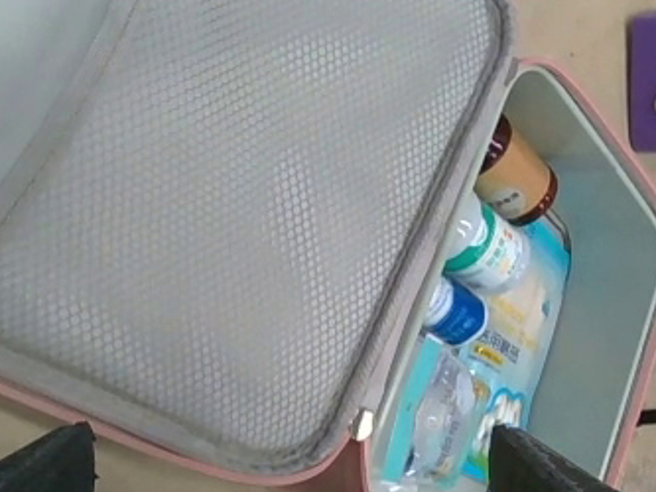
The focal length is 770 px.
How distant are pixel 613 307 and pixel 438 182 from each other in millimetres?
239

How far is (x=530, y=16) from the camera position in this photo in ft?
1.730

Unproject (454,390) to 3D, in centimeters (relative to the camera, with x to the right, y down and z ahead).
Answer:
(6.9, 8.0, 41.7)

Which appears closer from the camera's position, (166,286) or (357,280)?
(166,286)

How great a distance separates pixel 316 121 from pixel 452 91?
67 mm

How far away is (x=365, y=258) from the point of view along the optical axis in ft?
1.047

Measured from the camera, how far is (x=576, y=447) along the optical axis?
0.484 m

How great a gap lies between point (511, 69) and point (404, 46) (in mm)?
63

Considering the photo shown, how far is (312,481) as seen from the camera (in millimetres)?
342

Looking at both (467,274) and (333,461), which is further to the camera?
(467,274)

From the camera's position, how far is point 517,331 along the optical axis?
0.497 metres

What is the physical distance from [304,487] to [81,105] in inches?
7.69

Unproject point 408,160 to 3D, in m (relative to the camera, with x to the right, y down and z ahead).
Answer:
(0.034, -0.036, 0.330)

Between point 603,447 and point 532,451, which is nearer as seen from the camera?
point 532,451

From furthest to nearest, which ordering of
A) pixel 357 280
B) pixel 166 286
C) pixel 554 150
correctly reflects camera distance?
pixel 554 150 → pixel 357 280 → pixel 166 286

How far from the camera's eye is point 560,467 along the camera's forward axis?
0.363 ft

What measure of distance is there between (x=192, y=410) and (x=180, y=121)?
0.106 m

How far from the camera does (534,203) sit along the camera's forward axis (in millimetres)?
454

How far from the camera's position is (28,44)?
0.265 meters

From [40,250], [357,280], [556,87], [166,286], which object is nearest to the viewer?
[40,250]

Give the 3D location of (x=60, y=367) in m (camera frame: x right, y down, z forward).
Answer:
(-0.092, 0.042, 0.261)

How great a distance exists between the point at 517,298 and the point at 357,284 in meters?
0.210

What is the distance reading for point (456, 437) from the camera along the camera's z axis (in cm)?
42.7
